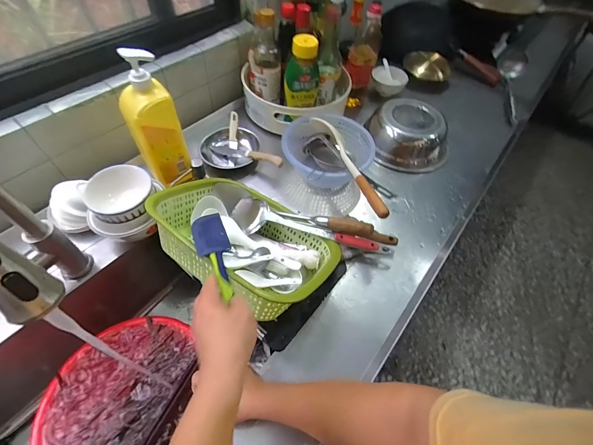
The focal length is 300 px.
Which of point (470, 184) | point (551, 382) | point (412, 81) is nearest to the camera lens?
point (470, 184)

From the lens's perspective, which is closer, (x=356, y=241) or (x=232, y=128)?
(x=356, y=241)

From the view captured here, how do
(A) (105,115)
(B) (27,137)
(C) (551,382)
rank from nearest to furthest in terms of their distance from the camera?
(B) (27,137), (A) (105,115), (C) (551,382)

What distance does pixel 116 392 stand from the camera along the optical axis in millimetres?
540

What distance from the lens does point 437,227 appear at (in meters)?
0.661

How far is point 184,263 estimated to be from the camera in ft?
1.725

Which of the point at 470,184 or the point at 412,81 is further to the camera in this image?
the point at 412,81

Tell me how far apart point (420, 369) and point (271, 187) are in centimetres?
98.1

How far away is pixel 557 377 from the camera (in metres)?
1.165

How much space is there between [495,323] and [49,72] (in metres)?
1.689

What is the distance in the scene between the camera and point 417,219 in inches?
26.45

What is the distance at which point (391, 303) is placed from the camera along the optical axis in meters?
0.555

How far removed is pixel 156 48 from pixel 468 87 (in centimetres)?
98.1

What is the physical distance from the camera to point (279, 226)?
65.5 cm

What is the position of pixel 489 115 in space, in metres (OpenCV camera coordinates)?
(0.616, -0.340, 0.946)

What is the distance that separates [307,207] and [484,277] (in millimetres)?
1156

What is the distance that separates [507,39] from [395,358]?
1.452 metres

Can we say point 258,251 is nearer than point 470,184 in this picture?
Yes

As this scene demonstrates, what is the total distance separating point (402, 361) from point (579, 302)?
83.2 cm

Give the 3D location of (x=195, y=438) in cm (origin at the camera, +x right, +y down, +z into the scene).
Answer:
(-7.6, 16.3, 22.4)

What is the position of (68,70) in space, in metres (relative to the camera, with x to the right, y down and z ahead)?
(-0.446, -0.299, 0.577)

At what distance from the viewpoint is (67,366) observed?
0.559m

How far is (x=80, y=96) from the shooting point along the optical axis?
59.4 centimetres
